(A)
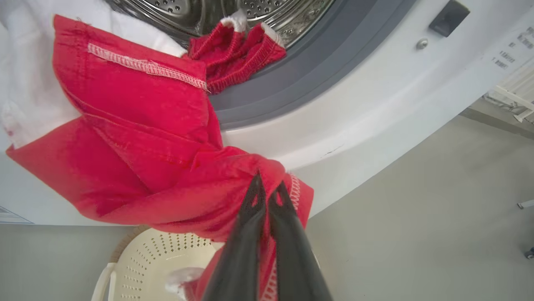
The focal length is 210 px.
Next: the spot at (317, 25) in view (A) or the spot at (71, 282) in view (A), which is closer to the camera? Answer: The spot at (317, 25) in view (A).
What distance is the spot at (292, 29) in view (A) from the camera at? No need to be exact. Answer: 214 mm.
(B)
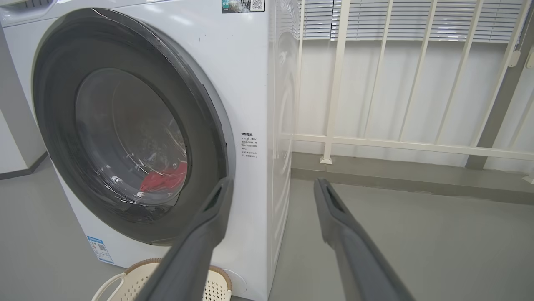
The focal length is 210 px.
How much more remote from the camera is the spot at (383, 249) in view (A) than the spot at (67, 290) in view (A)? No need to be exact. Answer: 241 mm.
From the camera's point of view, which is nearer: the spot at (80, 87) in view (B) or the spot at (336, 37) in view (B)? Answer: The spot at (80, 87) in view (B).
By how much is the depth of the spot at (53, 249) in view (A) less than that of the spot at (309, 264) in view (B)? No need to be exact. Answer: 325 mm.
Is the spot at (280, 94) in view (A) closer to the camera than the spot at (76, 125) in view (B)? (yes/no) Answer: Yes.
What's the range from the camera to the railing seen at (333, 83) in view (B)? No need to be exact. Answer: 1028 mm.
